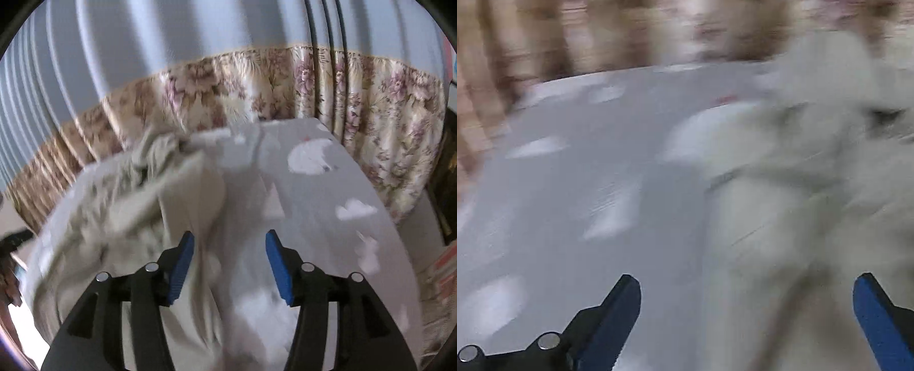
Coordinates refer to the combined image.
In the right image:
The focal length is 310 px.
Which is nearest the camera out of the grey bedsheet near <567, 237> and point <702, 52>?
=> The grey bedsheet near <567, 237>.
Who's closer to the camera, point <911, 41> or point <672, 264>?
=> Point <672, 264>.
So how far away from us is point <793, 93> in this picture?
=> 14.3 in.
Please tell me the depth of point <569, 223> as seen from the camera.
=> 11.6 in.
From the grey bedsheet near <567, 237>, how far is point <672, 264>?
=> 4.2 in.
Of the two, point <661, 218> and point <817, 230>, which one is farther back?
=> Point <661, 218>.
